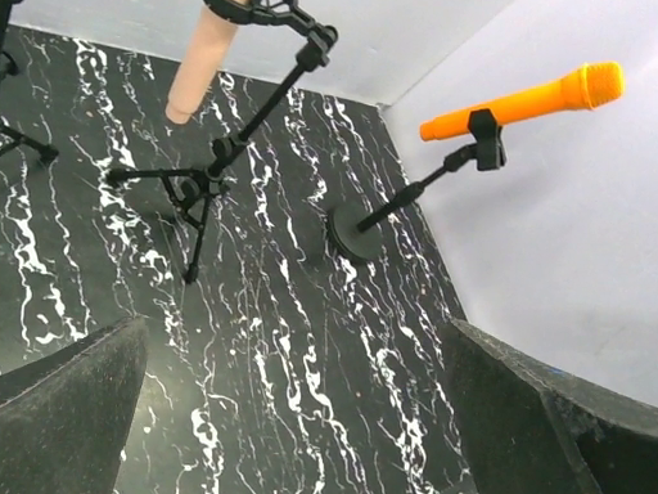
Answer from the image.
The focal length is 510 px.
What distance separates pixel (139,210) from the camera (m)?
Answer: 0.595 m
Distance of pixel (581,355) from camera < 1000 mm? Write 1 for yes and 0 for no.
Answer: 1
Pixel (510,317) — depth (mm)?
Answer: 905 mm
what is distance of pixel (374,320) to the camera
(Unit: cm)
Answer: 77.2 cm
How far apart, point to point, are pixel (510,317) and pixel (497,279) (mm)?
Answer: 69 mm
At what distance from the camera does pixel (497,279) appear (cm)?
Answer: 91.9 cm
